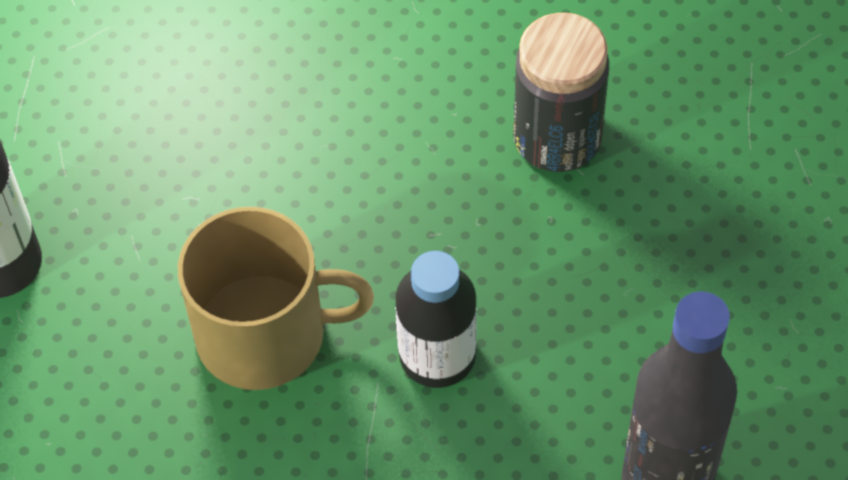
Find how much deeper the mug at [255, 285] is than point [653, 379] in this image.
0.7 feet.
How far into the scene is the jar at [560, 92], counting from the camera?
4.4 feet.
I'd like the distance from the camera to point [311, 207].
4.7 feet.
Which one is farther, camera-wise: point [762, 101] or point [695, 469]?
Point [762, 101].
